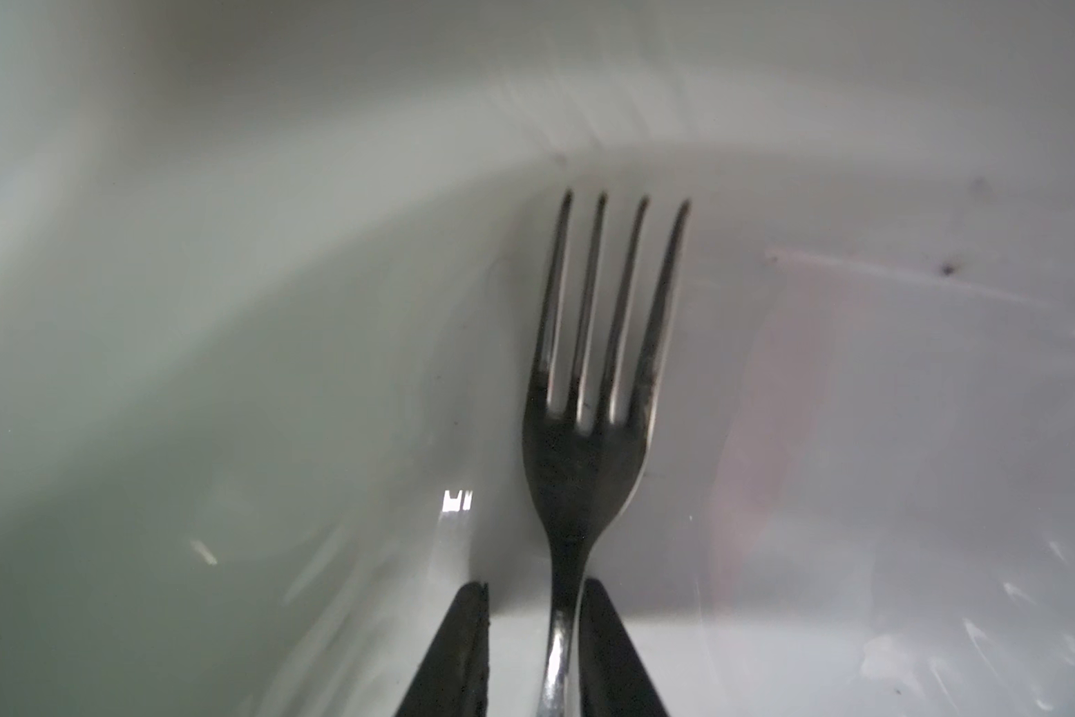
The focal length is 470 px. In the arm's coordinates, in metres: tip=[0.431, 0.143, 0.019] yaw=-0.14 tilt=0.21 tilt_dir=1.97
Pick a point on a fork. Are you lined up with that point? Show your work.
Fork: pixel (582, 462)
Spot straight below the gripper: (530, 594)
Offset right in the picture ≈ 0.011 m
Offset up in the picture ≈ 0.032 m
Picture right, in the arm's axes = (cos(yaw), sin(yaw)) = (cos(-0.14), sin(-0.14)) = (0.990, -0.140)
Picture up, in the arm's axes = (-sin(yaw), cos(yaw)) = (0.140, 0.990)
Move = offset right * picture right + offset up * picture up = 0.011 * (0.990, -0.140) + 0.032 * (0.140, 0.990) = (0.015, 0.030) m
Target = tip + move = (0.431, 0.143) + (0.015, 0.030) = (0.446, 0.173) m
Length of the move = sqrt(0.015^2 + 0.030^2) = 0.034 m
Lined up (within 0.02 m)? 0.034 >= 0.02, so no
